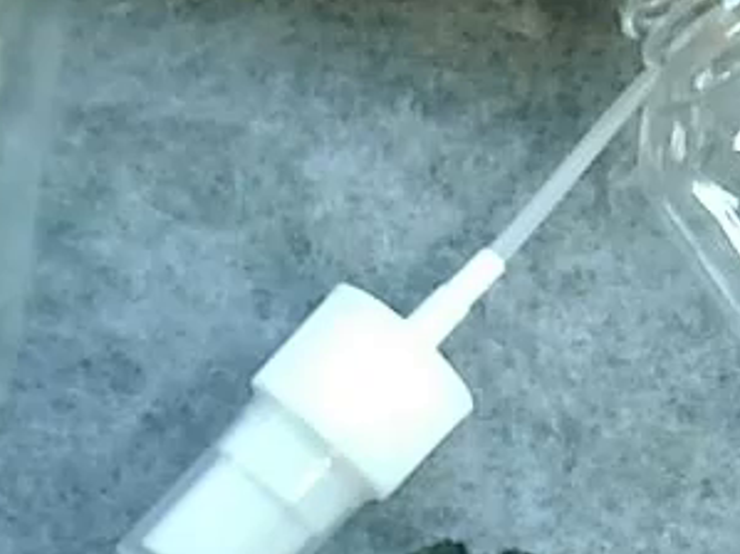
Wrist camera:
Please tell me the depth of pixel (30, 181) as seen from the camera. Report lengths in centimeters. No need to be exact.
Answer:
15
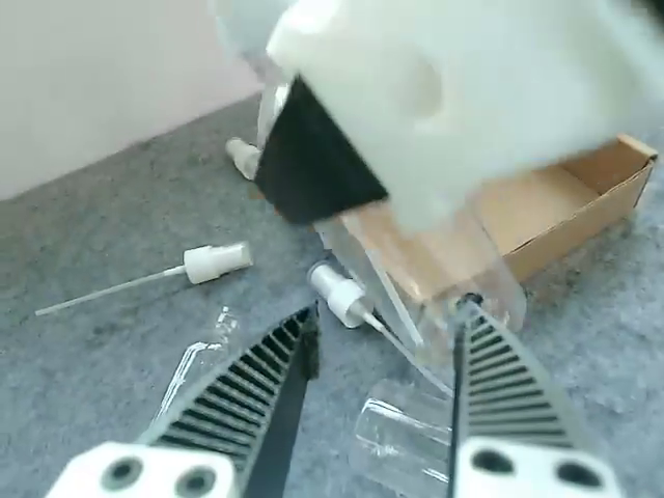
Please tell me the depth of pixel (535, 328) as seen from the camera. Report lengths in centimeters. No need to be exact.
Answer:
24
